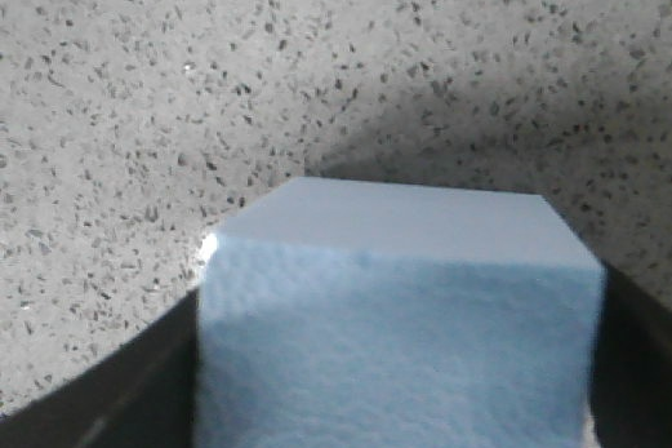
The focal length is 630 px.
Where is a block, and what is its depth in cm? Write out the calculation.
Pixel: (385, 323)
Edges: (199, 321), (596, 321)
Apparent size = 596 - 199 = 397 px
Real size ≈ 5.7 cm
Depth = focal length * real size / apparent size = 630 * 5.7 / 397 = 9.0 cm
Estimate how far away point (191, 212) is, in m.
0.161
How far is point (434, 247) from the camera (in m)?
0.097
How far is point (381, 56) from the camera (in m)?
0.153
